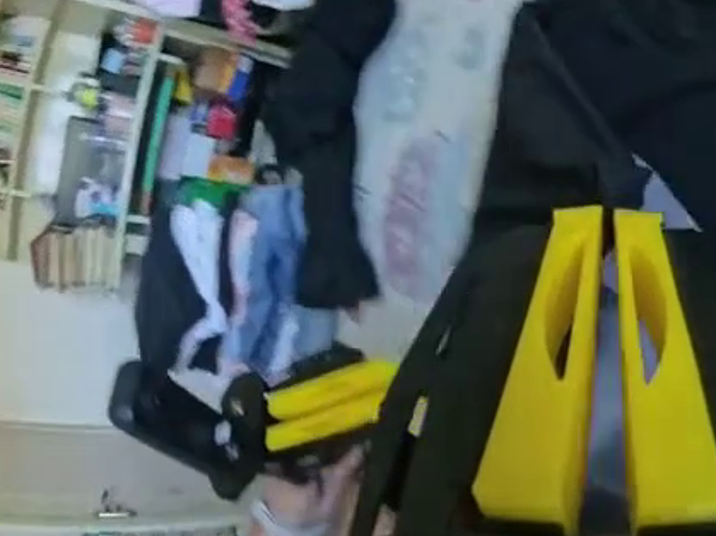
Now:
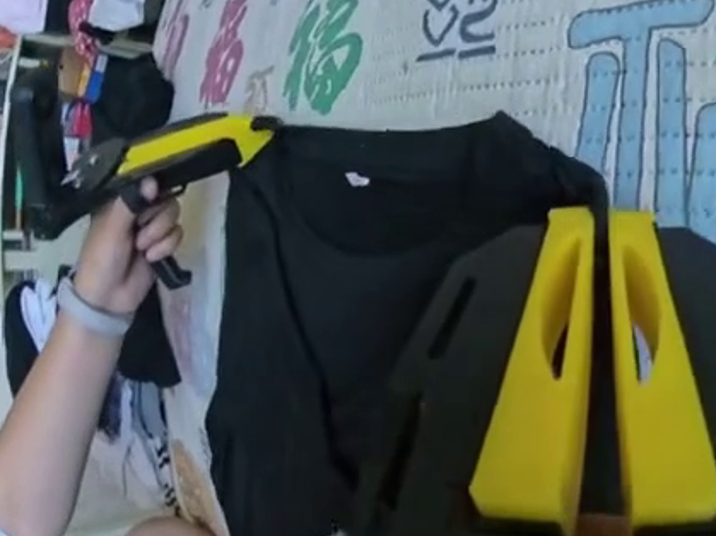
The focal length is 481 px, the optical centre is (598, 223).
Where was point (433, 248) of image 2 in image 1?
out of view
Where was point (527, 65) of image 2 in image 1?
out of view
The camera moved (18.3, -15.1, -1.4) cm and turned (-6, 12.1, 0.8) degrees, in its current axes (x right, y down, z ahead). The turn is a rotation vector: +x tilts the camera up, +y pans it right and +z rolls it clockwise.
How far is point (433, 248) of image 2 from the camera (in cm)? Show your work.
In image 1: out of view, so can't triangulate
Estimated depth ≈ 21.1 cm
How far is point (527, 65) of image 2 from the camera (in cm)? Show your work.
In image 1: out of view, so can't triangulate
Estimated depth ≈ 19.4 cm
